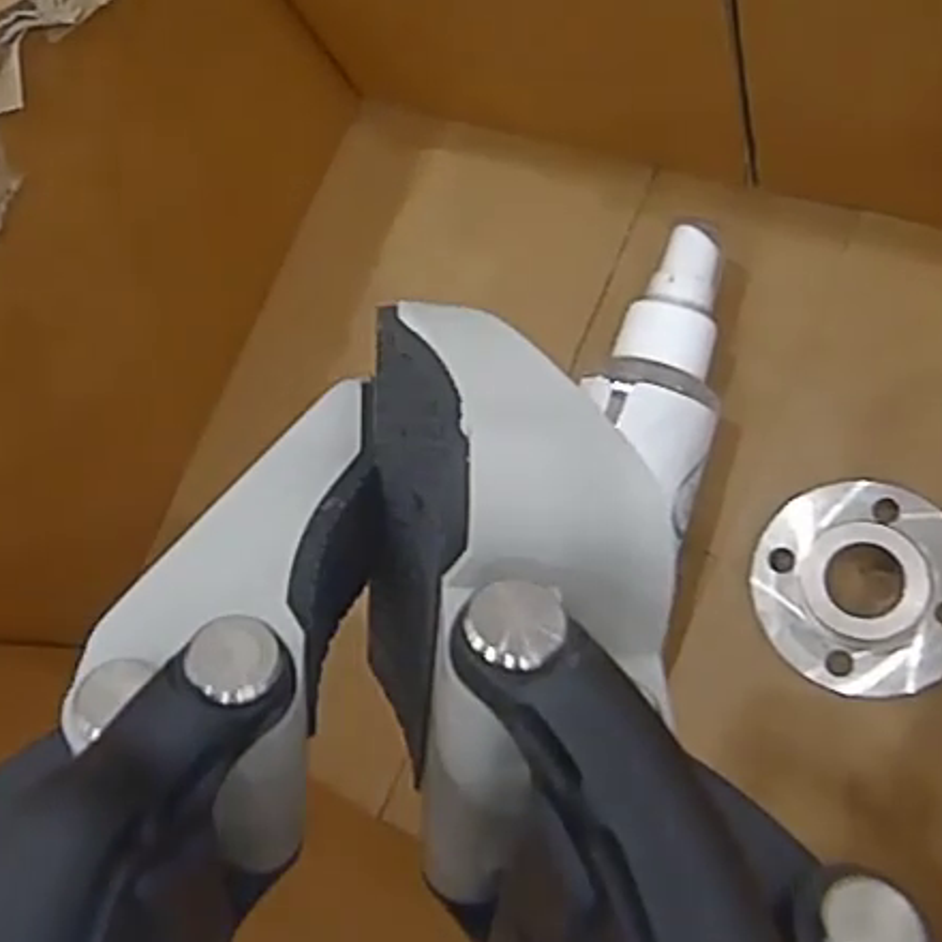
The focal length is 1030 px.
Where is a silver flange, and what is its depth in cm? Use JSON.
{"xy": [868, 596], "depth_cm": 27.0}
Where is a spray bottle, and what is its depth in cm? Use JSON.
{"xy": [658, 401], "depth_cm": 27.8}
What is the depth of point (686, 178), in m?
0.32
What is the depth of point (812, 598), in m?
0.27
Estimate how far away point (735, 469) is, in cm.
29.5
